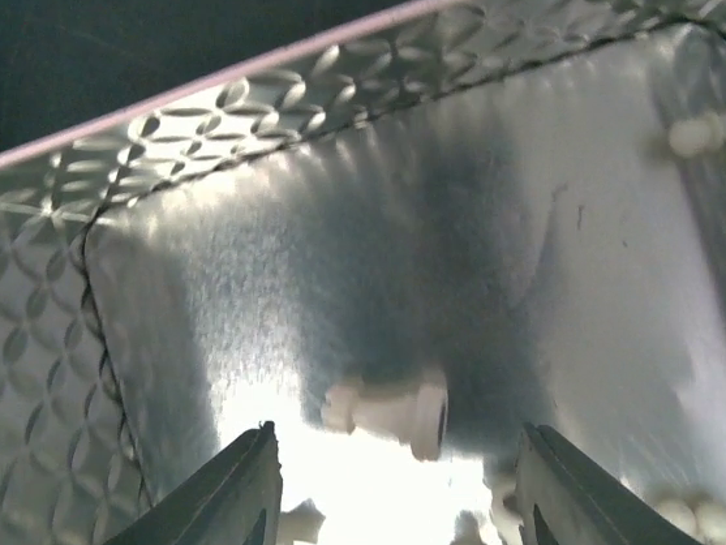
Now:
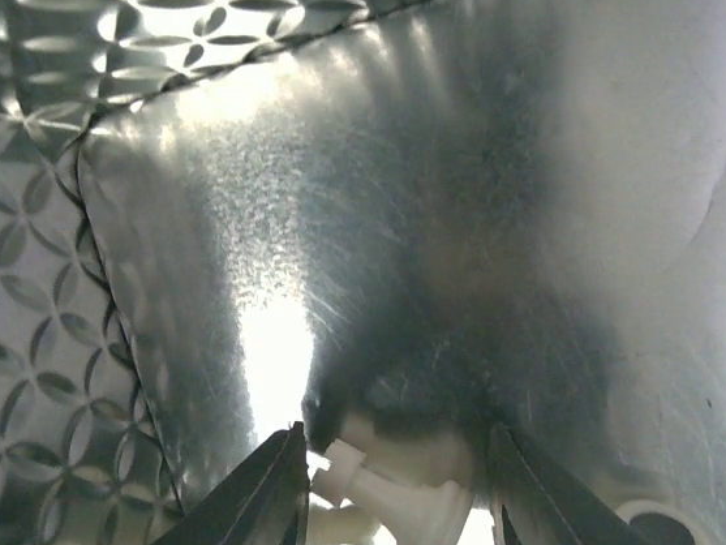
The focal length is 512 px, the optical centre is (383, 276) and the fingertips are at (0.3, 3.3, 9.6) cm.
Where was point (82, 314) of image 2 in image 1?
[84, 358]
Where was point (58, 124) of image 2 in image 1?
[74, 215]
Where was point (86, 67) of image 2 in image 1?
[102, 178]
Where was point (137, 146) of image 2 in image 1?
[130, 231]
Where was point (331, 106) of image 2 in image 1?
[277, 199]
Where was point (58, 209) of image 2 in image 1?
[69, 278]
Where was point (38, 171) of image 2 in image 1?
[57, 250]
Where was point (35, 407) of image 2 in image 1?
[48, 425]
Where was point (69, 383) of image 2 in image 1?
[74, 409]
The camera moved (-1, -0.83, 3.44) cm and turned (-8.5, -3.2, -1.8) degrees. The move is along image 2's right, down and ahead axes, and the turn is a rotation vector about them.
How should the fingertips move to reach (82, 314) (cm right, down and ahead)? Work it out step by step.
Same point in image 1: (84, 358)
Lens distortion: small
Corrected for the turn = (84, 358) rotated by (8.5, 3.2, 1.8) degrees = (123, 271)
Disparity in y = 271 - 314 = -43 px
Pixels from centre = 271 - 276 = -5 px
Depth = (focal length · move down - pixels from centre · move ahead) / disparity = (512 · (-0.83) - (-5) · 3.44) / (-43) = (-424.96 - (-17.2)) / (-43) = -407.76 / (-43) = 9.5 cm
Right of the camera = (x - centre x) · depth / focal length = (82 - 383) · 9.5 / 512 = -5.6 cm
Down from the camera = (y - centre y) · depth / focal length = (314 - 276) · 9.5 / 512 = 0.7 cm
Offset = (right, down, depth) - fingertips = (-5.6, 0.7, 9.5) - (0.3, 3.3, 9.6) = (-5.9, -2.6, -0.1) cm
Is that point where the fingertips would close? no
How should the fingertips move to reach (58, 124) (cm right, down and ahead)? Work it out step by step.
Same point in image 1: (74, 215)
Lens distortion: small
Corrected for the turn = (74, 215) rotated by (8.5, 3.2, 1.8) degrees = (106, 130)
Disparity in x = 106 - 58 = 48 px
Pixels from centre = 106 - 383 = -277 px
Depth = (focal length · move right - pixels from centre · move ahead) / disparity = (512 · (-1) - (-277) · 3.44) / 48 = (-512 - (-952.88)) / 48 = 440.88 / 48 = 9.2 cm
Right of the camera = (x - centre x) · depth / focal length = (58 - 383) · 9.2 / 512 = -5.8 cm
Down from the camera = (y - centre y) · depth / focal length = (124 - 276) · 9.2 / 512 = -2.7 cm
Offset = (right, down, depth) - fingertips = (-5.8, -2.7, 9.2) - (0.3, 3.3, 9.6) = (-6.1, -6.0, -0.4) cm
Is that point where the fingertips would close? no
